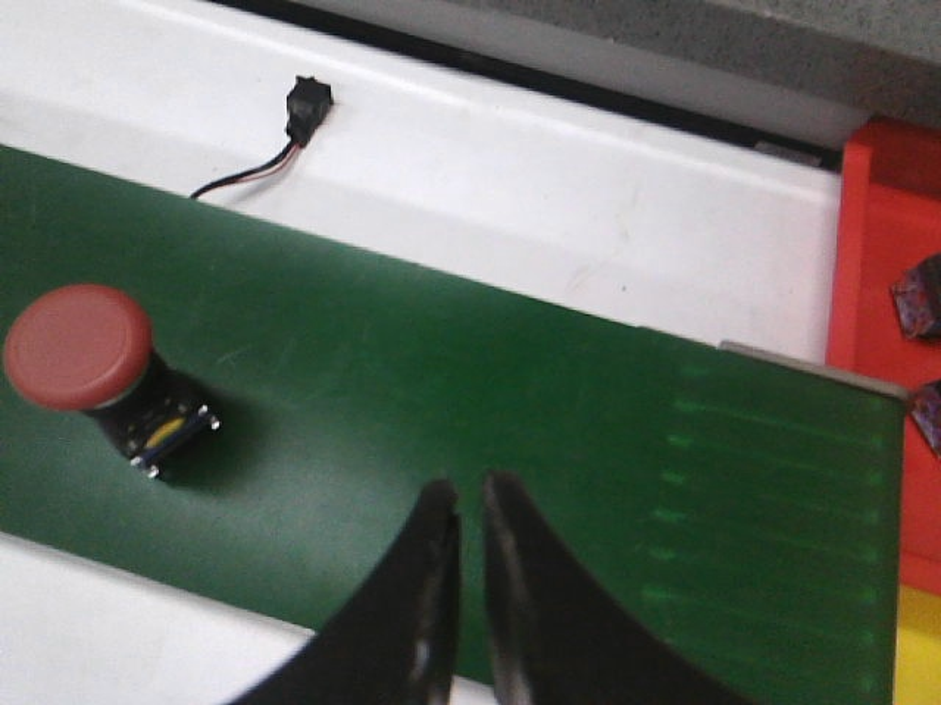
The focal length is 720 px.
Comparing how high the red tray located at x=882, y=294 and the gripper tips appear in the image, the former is higher.
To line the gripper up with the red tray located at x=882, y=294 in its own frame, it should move 0.217m right and 0.042m down.
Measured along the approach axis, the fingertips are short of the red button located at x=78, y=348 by 0.096m.
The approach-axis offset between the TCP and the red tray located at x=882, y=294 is 0.263m.
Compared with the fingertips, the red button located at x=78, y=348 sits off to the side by 0.113m left.
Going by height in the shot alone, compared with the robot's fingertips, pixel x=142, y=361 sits higher.
